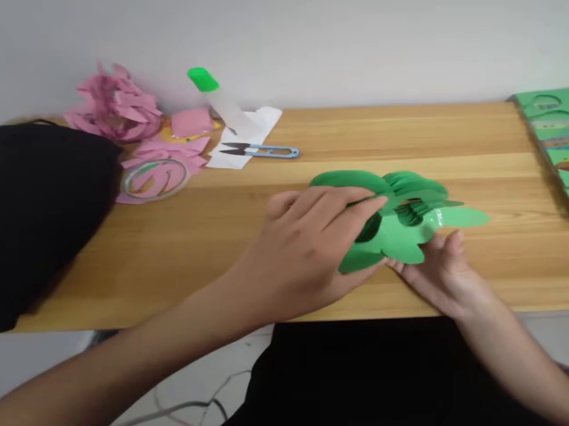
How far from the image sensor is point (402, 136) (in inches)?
14.84

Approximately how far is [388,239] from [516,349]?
15.5cm

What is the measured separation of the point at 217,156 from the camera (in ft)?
1.447

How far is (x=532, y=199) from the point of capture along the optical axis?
28.3 cm

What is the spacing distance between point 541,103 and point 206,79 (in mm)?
468

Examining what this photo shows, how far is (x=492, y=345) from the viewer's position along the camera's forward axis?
219 millimetres

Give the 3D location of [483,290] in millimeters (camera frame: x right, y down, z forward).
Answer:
(165, 91, 218)

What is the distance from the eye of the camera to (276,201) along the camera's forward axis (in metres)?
0.212

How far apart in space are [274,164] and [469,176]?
0.270 m

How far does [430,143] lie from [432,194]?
0.176m

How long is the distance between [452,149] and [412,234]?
0.207 m

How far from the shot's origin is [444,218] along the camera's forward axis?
0.814 feet

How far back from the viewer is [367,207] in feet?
0.644

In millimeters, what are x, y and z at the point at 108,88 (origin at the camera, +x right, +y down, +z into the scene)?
(-215, -213, 416)

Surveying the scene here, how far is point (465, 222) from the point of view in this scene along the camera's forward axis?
0.806 ft

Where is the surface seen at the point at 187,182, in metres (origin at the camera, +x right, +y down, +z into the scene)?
(-0.123, -0.057, 0.433)

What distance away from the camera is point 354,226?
0.186 meters
